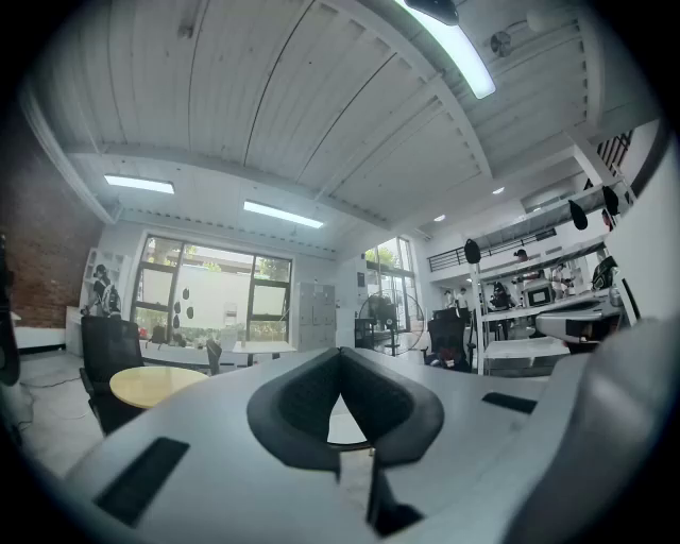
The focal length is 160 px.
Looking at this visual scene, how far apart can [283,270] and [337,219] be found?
6.981 ft

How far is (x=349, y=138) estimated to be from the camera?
1.559m

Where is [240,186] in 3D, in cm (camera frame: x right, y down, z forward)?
(-153.0, -126.5, 211.9)

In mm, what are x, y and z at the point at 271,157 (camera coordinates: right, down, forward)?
(-864, -1406, 1733)

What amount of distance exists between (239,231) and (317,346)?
3.240 meters

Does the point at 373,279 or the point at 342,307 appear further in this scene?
the point at 373,279

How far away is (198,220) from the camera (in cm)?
278.5

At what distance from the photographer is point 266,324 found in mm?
3705

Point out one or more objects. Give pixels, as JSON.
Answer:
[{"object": "white cushion", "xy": [347, 422]}]

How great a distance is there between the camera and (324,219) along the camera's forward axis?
3.181 meters

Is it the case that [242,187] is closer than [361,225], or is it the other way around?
[242,187]

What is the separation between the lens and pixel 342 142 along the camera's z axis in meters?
1.612

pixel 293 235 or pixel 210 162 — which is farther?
pixel 293 235

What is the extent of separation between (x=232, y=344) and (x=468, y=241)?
4.170 meters

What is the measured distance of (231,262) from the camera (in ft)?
11.586

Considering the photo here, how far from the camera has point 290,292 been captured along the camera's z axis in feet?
13.907

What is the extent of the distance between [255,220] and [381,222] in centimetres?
261.9

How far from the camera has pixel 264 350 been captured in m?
1.730
